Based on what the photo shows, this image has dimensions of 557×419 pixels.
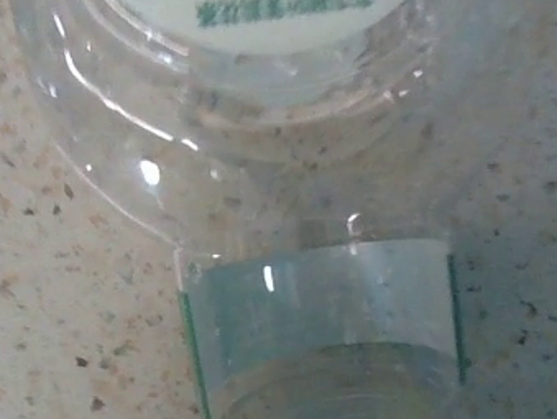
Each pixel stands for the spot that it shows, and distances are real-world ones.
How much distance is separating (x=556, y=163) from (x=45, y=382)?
0.106 m

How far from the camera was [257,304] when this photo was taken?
122 mm

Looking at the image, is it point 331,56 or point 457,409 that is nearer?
point 331,56

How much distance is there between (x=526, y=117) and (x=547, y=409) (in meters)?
0.059

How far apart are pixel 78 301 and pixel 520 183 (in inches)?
3.41

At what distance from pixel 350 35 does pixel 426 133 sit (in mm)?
62

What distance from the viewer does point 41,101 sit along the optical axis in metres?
0.124

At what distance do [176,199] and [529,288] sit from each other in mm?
70

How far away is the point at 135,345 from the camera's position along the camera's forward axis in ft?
0.406

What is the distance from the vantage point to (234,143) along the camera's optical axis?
0.399 ft

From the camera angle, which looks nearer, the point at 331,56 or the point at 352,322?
the point at 331,56

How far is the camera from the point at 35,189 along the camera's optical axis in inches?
4.87

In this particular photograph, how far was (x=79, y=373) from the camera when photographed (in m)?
0.124

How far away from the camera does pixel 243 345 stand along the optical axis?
0.395 feet

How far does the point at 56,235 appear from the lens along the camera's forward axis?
0.124m

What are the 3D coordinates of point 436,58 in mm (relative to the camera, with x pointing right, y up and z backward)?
(30, 29, -121)

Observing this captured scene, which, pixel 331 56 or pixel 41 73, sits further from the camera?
pixel 41 73

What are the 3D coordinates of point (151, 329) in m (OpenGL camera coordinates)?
(-0.023, -0.023, -0.124)

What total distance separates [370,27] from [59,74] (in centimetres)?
7.7

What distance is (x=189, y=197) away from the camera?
0.123m

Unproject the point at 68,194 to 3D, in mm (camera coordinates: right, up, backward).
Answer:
(-38, 2, -124)
